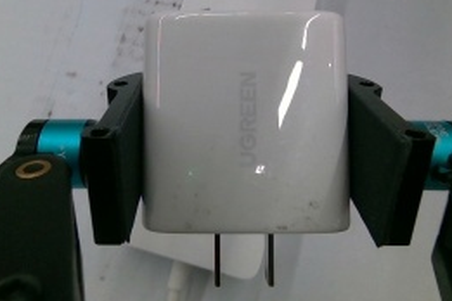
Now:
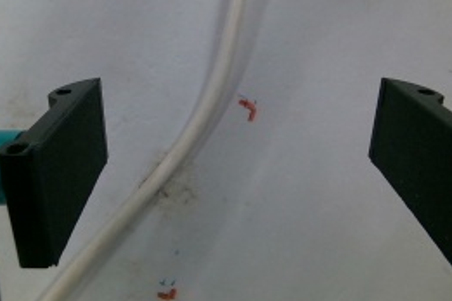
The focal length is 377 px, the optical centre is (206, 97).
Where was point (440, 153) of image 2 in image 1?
on the gripper
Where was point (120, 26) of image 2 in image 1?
out of view
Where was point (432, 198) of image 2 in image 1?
on the gripper
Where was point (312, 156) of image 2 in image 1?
out of view
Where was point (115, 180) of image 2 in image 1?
out of view
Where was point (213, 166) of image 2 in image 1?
out of view
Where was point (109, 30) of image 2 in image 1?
out of view
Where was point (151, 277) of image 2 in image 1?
out of view
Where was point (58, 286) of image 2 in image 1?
out of view
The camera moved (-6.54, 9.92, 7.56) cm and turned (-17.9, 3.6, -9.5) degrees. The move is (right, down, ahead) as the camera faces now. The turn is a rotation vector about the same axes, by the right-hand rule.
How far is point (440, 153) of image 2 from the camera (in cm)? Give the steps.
Match in image 1: it moves with the camera, so can't triangulate
Depth ≈ 8.1 cm
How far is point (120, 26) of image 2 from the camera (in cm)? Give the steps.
Match in image 1: out of view, so can't triangulate
Depth ≈ 17.6 cm
